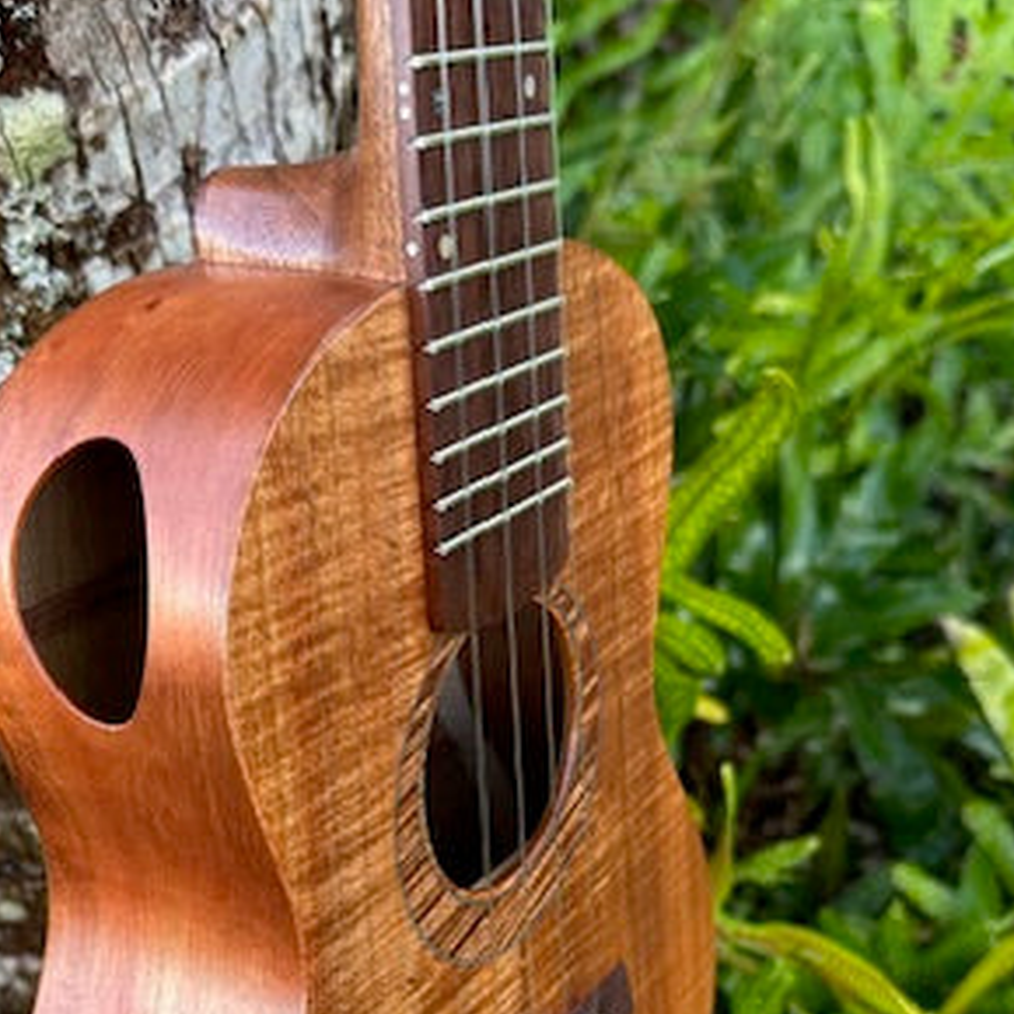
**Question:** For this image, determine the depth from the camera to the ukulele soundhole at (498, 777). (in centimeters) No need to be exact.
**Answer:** 58 cm

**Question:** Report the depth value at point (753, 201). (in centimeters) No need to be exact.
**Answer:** 86 cm

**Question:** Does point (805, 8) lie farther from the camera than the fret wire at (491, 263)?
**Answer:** yes

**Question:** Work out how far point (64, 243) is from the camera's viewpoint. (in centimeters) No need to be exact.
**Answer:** 55 cm

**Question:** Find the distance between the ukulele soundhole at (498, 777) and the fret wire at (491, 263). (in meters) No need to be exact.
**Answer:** 0.14 m

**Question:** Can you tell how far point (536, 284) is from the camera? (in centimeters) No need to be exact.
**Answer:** 51 cm

